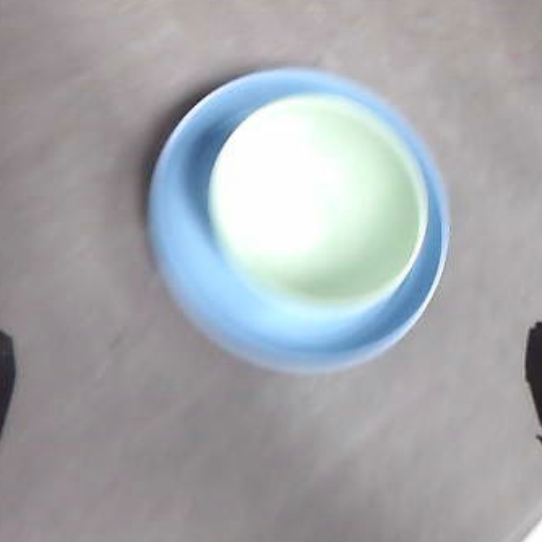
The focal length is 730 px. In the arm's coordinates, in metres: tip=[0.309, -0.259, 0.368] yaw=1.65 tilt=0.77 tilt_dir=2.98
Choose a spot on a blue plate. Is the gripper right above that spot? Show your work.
Blue plate: pixel (281, 336)
Spot straight below the gripper: (145, 435)
Gap right in the picture ≈ 0.081 m
Gap up in the picture ≈ 0.058 m
Picture right, in the arm's axes = (cos(yaw), sin(yaw)) = (cos(1.65), sin(1.65)) = (-0.079, 0.997)
Picture up, in the arm's axes = (-sin(yaw), cos(yaw)) = (-0.997, -0.079)
Move = gap right * picture right + gap up * picture up = 0.081 * (-0.079, 0.997) + 0.058 * (-0.997, -0.079) = (-0.064, 0.076) m
New position = tip + move = (0.309, -0.259) + (-0.064, 0.076) = (0.245, -0.183) m
Length of the move = sqrt((-0.064)^2 + 0.076^2) = 0.099 m
Lined up (within 0.02 m)? 0.099 >= 0.02, so no
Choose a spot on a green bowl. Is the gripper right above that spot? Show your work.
Green bowl: pixel (317, 195)
Spot straight below the gripper: (145, 435)
Gap right in the picture ≈ 0.107 m
Gap up in the picture ≈ 0.155 m
Picture right, in the arm's axes = (cos(yaw), sin(yaw)) = (cos(1.65), sin(1.65)) = (-0.079, 0.997)
Picture up, in the arm's axes = (-sin(yaw), cos(yaw)) = (-0.997, -0.079)
Move = gap right * picture right + gap up * picture up = 0.107 * (-0.079, 0.997) + 0.155 * (-0.997, -0.079) = (-0.163, 0.094) m
New position = tip + move = (0.309, -0.259) + (-0.163, 0.094) = (0.146, -0.165) m
Length of the move = sqrt((-0.163)^2 + 0.094^2) = 0.188 m
Lined up (within 0.02 m)? 0.188 >= 0.02, so no
